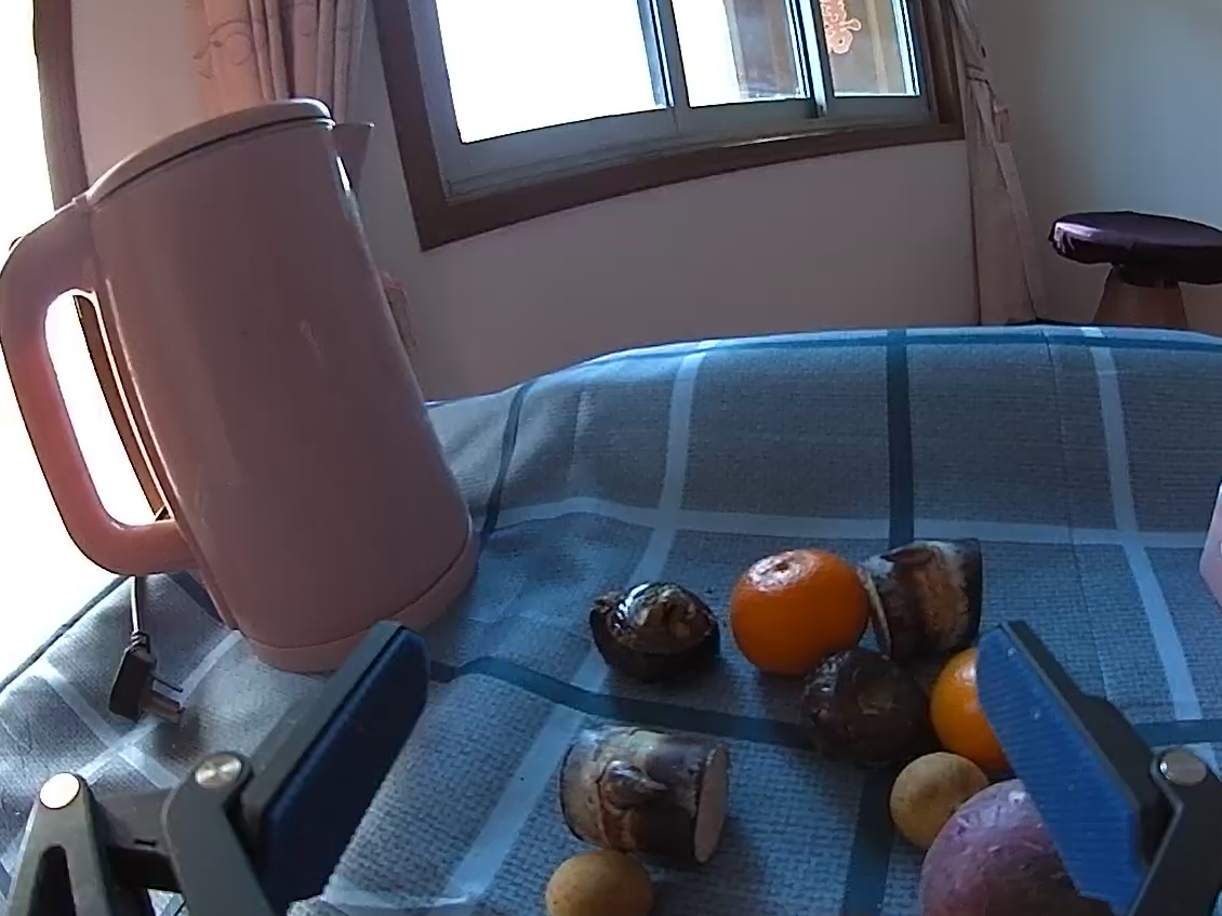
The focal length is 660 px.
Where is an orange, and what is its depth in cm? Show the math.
Position in the image: (799, 605)
Edge pixels: (737, 644), (855, 572)
Apparent size = √((855 - 737)² + (644 - 572)²) = 138 px
True size ≈ 4.5 cm
Depth = focal length × true size / apparent size = 660 × 4.5 / 138 = 21.5 cm
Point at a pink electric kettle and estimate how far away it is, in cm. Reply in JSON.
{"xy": [222, 257], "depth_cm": 18.9}
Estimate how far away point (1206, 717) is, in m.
0.154
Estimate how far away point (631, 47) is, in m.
1.215
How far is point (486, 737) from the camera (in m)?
0.194
